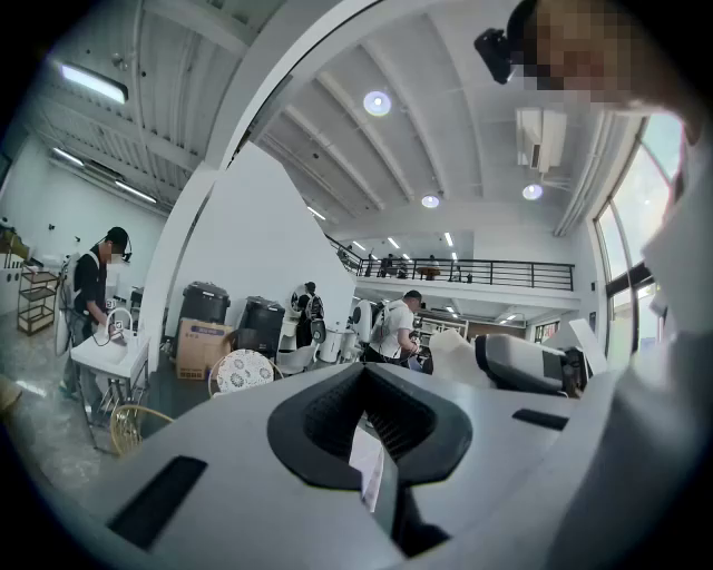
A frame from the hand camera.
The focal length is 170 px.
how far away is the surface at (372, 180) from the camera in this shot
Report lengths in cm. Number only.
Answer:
572.7
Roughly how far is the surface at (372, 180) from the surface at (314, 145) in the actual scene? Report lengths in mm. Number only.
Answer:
2403
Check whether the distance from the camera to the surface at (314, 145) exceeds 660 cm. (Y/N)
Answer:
N
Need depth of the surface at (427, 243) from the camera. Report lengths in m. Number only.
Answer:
7.391
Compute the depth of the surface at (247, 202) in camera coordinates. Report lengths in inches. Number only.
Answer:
92.5
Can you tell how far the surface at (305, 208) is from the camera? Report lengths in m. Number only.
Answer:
3.256
